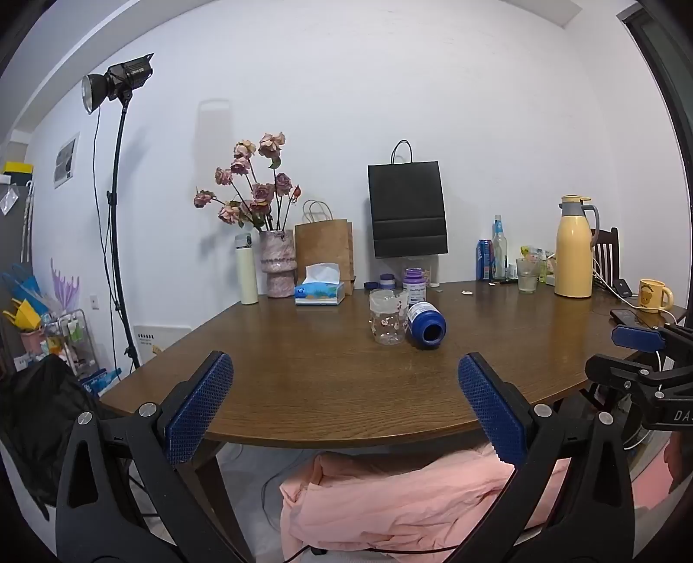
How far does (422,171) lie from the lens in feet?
2.739

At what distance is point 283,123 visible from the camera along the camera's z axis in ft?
3.082

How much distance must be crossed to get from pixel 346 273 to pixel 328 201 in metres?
0.287

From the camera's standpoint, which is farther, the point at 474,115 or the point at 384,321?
the point at 474,115

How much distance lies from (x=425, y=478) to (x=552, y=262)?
103.4 cm

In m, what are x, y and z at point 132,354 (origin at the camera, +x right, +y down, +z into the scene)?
(-0.794, 0.297, 0.732)

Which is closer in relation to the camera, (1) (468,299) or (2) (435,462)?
(2) (435,462)

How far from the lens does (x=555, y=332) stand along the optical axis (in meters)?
0.401

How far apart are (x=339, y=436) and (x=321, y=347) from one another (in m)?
0.248

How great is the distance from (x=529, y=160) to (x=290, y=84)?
1119mm

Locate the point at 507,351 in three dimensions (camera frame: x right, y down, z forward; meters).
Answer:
(0.273, 0.126, 0.374)

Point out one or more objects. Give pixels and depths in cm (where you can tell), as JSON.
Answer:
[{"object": "blue cup", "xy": [427, 331], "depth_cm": 44.1}, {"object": "yellow mug", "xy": [654, 295]}, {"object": "clear cup", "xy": [388, 318]}, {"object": "brown wooden table", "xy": [303, 390], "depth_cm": 33.5}, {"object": "tissue box", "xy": [319, 292], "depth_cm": 77.9}]

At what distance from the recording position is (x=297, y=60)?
89.0 centimetres

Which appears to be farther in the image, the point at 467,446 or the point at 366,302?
the point at 366,302

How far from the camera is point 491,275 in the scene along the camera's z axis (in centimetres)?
96.1

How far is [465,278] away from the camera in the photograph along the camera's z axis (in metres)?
1.016

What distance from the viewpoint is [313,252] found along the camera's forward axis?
0.948 metres

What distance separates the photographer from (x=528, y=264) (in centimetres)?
70.8
